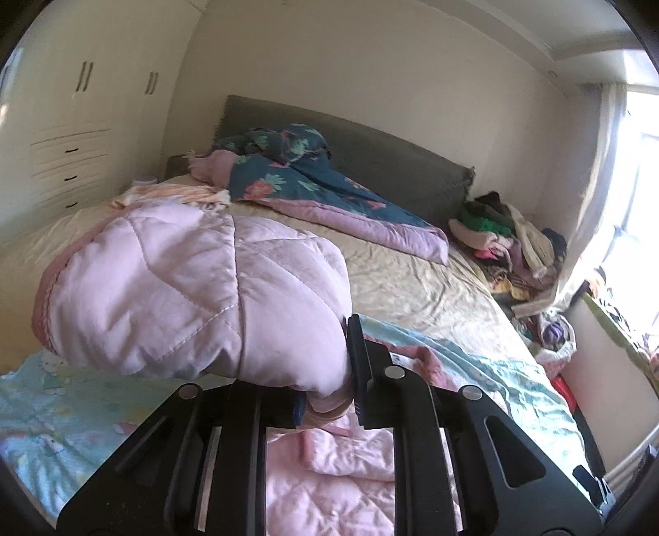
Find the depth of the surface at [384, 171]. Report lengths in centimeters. Approximately 182.5 cm
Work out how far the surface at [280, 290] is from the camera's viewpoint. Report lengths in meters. Approximately 0.082 m
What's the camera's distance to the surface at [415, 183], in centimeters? Approximately 184.3 cm
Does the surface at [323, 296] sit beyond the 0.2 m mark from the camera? No
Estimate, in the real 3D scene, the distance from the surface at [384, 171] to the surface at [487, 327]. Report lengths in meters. Approximately 1.400 m
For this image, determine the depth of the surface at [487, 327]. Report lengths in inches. Approximately 32.0 in
